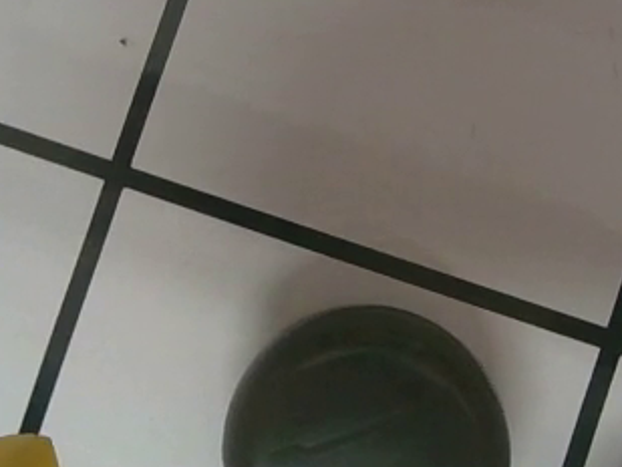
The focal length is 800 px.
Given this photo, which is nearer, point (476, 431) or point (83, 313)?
point (476, 431)

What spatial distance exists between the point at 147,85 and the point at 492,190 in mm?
69

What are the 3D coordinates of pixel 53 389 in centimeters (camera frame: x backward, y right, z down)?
(-15.5, -4.9, 3.0)

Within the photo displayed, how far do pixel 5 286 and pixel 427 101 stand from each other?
0.089 m

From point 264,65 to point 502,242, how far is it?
2.23 inches

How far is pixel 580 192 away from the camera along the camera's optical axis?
0.150 meters

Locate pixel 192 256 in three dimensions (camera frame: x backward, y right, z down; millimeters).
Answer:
(-153, -23, 4)

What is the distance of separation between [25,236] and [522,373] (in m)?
0.099

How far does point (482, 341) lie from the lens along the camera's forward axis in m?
0.151

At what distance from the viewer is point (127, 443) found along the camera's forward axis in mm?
155

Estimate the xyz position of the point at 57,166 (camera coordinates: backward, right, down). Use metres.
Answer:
(-0.154, -0.049, -0.013)

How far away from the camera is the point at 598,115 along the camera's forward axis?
14.9 cm

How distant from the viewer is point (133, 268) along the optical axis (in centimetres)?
15.4

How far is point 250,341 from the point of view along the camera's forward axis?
153 mm

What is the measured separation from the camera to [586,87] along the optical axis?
0.149 metres

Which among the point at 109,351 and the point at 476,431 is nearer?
the point at 476,431

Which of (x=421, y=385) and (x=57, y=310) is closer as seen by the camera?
(x=421, y=385)

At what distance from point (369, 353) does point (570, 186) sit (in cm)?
5.1

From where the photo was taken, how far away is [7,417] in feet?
0.511

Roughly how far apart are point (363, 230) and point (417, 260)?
0.012 meters

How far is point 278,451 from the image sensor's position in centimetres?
13.4
